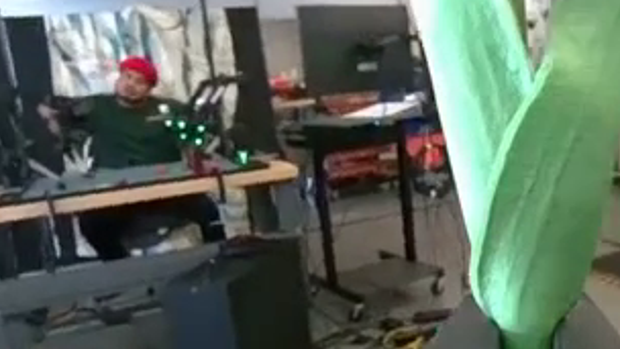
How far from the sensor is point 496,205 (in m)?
0.086

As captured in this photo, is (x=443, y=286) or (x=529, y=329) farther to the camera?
(x=443, y=286)

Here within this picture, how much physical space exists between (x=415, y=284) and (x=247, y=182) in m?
1.196

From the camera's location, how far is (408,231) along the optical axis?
3.601 metres

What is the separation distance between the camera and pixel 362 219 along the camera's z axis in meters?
4.419

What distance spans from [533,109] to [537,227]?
1.6 centimetres

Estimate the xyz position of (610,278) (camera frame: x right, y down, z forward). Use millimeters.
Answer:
(1555, 539, 3190)

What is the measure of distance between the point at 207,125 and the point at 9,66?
1.761m

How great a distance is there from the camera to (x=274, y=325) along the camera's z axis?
8.140 ft

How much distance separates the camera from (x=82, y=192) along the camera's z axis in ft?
8.777

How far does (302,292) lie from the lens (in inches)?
107.80

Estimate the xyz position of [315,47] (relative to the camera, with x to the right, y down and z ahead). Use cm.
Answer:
(3.8, -57.6, 311.0)

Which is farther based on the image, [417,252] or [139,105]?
[417,252]

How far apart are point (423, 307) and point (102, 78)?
2.384m

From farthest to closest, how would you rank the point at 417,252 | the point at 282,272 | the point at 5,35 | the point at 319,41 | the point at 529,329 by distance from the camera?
1. the point at 5,35
2. the point at 417,252
3. the point at 319,41
4. the point at 282,272
5. the point at 529,329

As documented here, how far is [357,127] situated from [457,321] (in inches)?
120.36

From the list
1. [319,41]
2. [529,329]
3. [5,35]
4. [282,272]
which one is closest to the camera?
[529,329]

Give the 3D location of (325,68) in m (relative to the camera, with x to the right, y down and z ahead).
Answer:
(0.084, -0.488, 3.131)

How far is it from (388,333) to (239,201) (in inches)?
34.63

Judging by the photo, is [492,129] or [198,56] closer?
[492,129]

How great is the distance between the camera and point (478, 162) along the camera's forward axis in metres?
0.090

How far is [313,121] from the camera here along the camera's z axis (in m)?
3.220

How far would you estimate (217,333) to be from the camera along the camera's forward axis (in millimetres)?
2223
